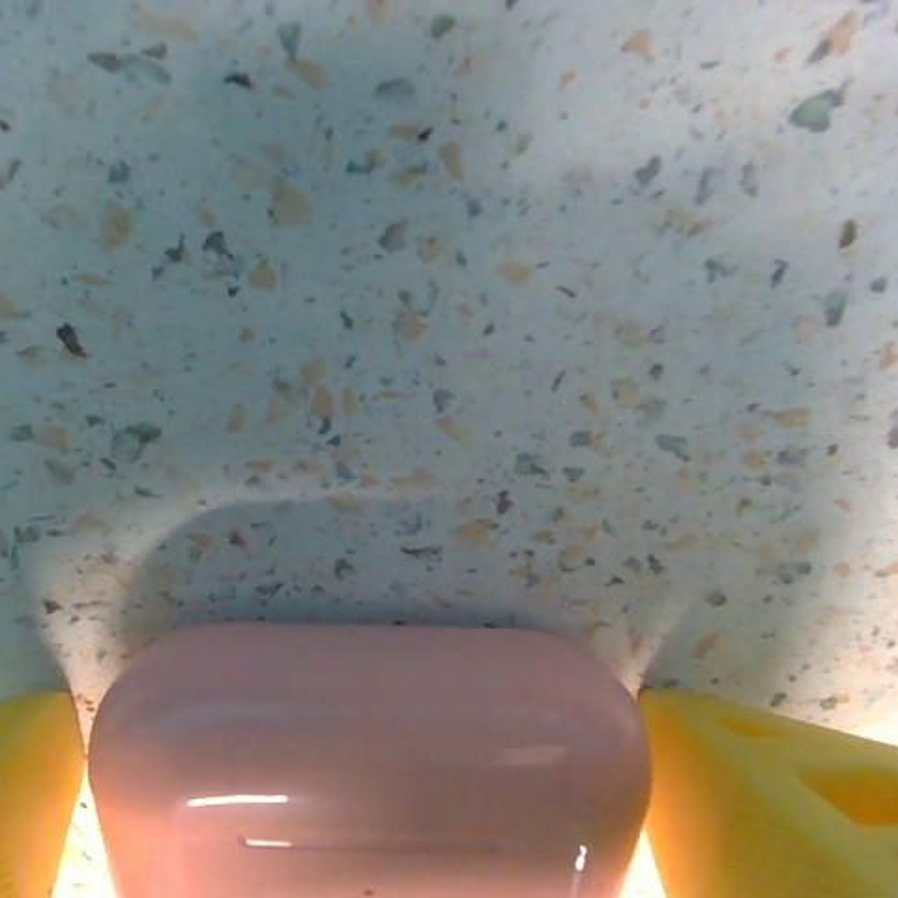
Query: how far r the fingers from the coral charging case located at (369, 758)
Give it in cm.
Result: 1.9 cm
